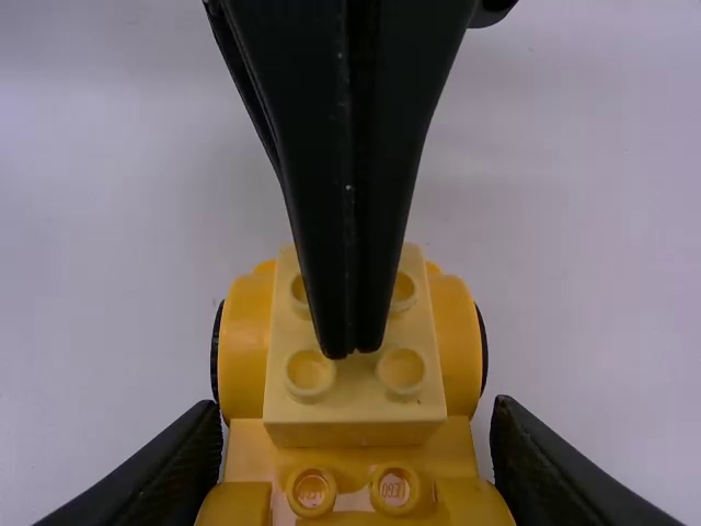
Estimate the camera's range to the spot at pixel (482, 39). Estimated at 21.2 cm.
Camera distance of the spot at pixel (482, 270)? It's 13.5 cm away.
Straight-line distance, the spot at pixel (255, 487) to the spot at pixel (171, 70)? It comes to 17.9 cm.
